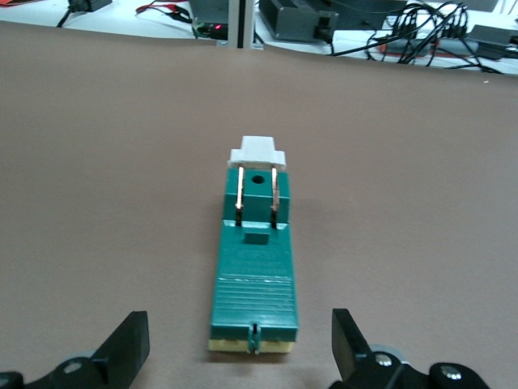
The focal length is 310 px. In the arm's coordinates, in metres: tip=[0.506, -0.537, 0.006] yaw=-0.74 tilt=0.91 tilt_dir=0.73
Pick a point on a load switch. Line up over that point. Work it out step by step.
Load switch: pixel (254, 275)
Spot straight below the gripper: (241, 316)
Gap right in the image ≈ 0.006 m
Gap up in the image ≈ 0.015 m
Image right, in the arm's axes = (cos(yaw), sin(yaw)) = (cos(-0.74), sin(-0.74)) = (0.738, -0.674)
Image up, in the arm's axes = (-sin(yaw), cos(yaw)) = (0.674, 0.738)
Move = gap right × image right + gap up × image up = 0.006 × (0.738, -0.674) + 0.015 × (0.674, 0.738) = (0.015, 0.007) m
Goal = tip + move = (0.506, -0.537) + (0.015, 0.007) = (0.521, -0.530) m
Distance to move = √(0.015² + 0.007²) = 0.017 m
Lined up before the move (within 0.02 m)? 0.017 < 0.02, so yes
